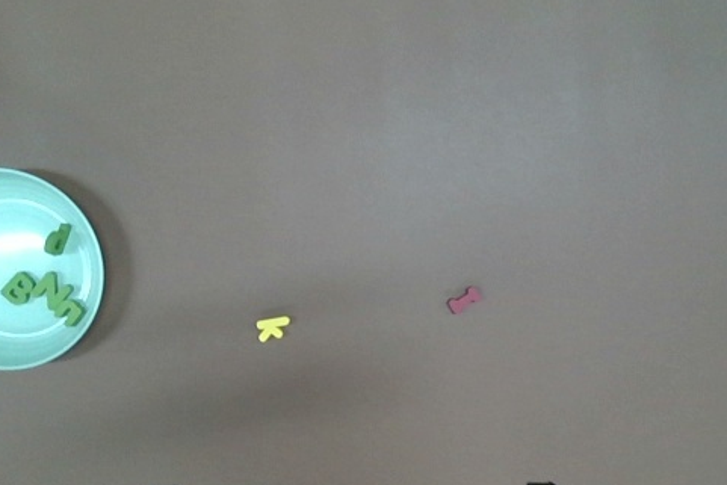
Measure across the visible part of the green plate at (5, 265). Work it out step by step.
Actual span ≈ 19.7 cm
Edge pixels: (5, 169), (5, 369)
Span in the image = 369 − 169 = 200 px
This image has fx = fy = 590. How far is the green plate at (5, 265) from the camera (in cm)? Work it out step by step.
Distance = focal length × actual span / span in the image = 590 × 19.7 / 200 = 58.1 cm
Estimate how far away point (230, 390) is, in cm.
61.5
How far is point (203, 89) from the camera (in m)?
0.579
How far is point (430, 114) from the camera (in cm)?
59.0
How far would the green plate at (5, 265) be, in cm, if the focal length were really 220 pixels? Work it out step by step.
Distance = focal length × actual span / span in the image = 220 × 19.7 / 200 = 21.7 cm
